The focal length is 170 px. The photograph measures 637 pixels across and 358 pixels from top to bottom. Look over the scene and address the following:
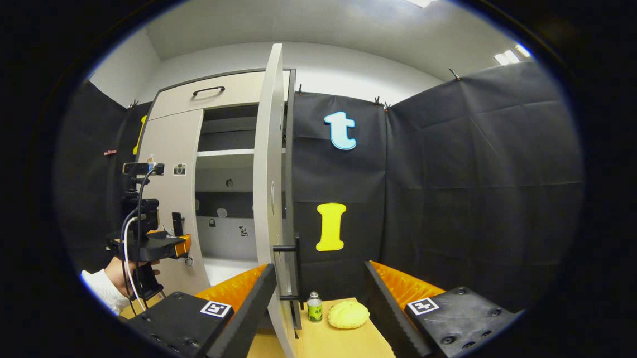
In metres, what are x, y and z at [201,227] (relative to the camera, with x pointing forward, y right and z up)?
(0.544, -0.492, -0.217)

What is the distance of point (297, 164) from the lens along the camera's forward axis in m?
0.70

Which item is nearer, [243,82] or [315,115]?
[243,82]

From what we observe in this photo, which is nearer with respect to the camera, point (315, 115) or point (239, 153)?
point (239, 153)

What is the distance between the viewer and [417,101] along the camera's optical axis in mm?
633

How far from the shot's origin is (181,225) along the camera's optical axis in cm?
26.6

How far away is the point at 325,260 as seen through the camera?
0.70 metres

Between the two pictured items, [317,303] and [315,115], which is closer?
[317,303]

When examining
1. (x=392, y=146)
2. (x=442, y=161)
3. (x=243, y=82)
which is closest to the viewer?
(x=243, y=82)

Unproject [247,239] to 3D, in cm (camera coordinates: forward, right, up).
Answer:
(59.6, -28.7, -27.1)

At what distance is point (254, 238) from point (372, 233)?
1.806 feet

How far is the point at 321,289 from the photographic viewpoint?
67.9cm

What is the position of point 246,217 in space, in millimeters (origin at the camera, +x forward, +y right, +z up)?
(603, -283, -167)

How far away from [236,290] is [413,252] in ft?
2.48

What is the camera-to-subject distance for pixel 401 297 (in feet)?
0.21

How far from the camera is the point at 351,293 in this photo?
708mm

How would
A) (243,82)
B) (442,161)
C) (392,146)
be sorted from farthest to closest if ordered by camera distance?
1. (392,146)
2. (442,161)
3. (243,82)

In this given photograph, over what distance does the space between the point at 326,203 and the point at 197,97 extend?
679mm

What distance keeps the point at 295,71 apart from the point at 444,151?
63.8 cm

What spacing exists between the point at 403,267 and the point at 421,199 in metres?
0.37

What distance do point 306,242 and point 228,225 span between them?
0.35 m

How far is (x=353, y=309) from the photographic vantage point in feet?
1.45

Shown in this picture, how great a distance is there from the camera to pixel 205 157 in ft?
1.14
